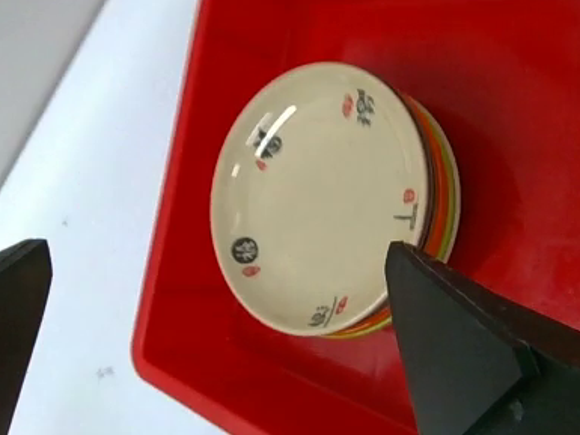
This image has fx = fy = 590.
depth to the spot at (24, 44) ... 0.593 m.
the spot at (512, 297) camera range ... 0.316 m.
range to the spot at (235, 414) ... 0.333 m.
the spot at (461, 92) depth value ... 0.343 m.
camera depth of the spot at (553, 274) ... 0.305 m.
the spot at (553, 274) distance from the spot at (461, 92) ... 0.111 m.
